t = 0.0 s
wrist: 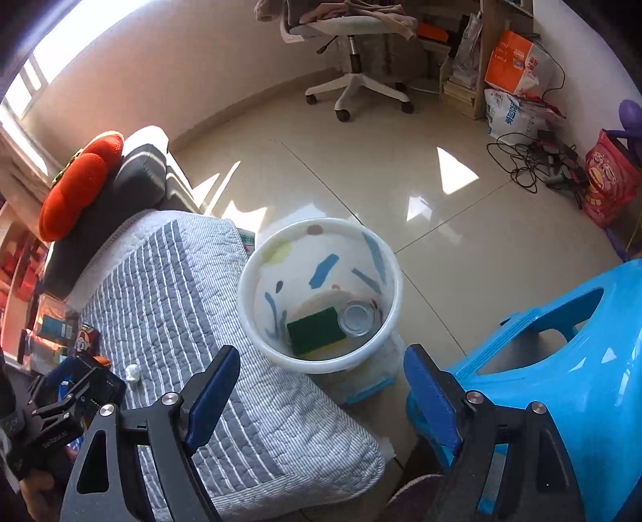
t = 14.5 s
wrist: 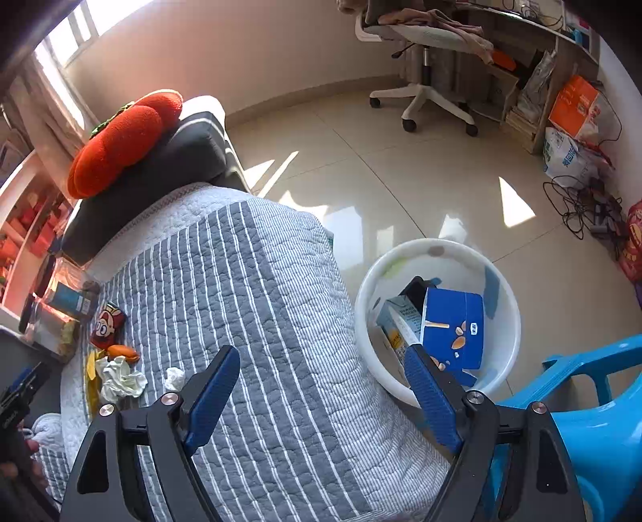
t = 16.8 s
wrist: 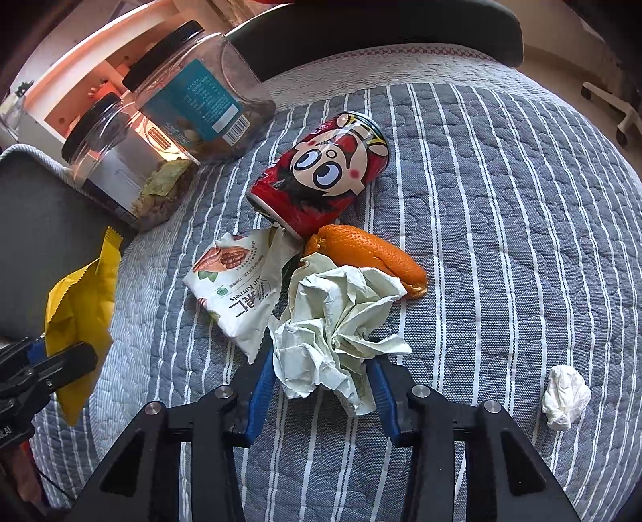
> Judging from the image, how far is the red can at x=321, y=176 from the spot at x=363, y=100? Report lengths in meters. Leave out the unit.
0.138
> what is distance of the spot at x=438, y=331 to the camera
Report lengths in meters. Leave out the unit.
0.119
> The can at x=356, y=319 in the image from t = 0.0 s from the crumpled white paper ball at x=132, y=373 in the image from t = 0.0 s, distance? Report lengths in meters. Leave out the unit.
0.387
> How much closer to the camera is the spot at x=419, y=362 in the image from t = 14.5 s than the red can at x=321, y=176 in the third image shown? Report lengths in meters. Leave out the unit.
0.026
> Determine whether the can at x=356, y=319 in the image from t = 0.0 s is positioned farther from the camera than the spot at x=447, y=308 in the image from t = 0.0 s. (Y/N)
N.
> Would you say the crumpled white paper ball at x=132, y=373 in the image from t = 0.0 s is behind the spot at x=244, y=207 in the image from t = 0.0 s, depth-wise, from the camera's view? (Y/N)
N.
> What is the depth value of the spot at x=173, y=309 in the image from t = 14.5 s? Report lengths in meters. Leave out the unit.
0.327
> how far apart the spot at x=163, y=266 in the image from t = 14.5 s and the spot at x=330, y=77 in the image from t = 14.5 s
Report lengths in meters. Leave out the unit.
1.479
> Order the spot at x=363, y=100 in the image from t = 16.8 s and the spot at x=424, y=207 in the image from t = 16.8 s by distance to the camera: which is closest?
spot at x=424, y=207 in the image from t = 16.8 s
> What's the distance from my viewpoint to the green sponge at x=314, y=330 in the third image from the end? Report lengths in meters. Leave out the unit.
0.394
